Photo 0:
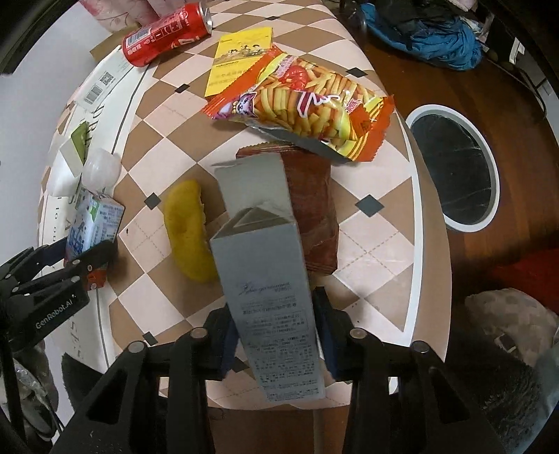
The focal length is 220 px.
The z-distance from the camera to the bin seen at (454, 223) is 10.5 in.
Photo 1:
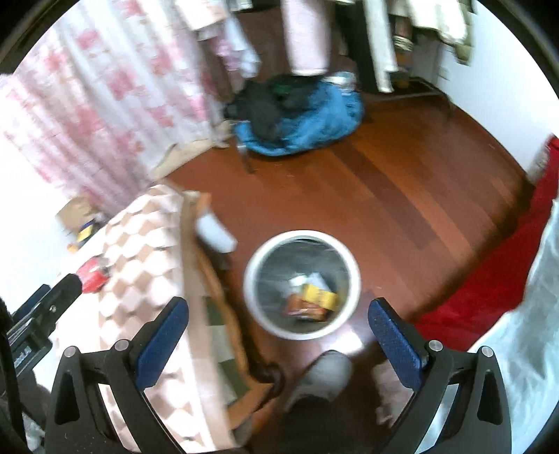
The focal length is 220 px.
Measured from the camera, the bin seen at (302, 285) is 24.6 in away.
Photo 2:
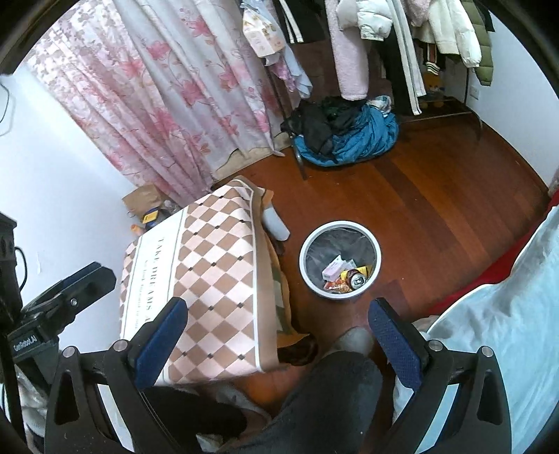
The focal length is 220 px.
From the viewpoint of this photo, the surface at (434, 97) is 40.3 in away.
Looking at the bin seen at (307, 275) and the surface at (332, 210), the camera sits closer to the bin seen at (307, 275).
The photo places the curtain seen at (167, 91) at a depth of 35.2 in.
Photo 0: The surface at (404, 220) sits 5.6 in from the camera.
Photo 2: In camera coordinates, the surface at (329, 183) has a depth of 43.1 in.
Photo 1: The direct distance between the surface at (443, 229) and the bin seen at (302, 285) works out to 23.9 in.
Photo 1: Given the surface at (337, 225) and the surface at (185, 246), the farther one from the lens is the surface at (337, 225).
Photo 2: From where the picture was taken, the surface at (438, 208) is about 31.6 in away.
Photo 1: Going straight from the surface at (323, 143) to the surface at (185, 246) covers 30.2 in.
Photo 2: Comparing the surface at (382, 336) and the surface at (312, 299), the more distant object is the surface at (312, 299).
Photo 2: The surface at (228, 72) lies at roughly 36.7 in from the camera.
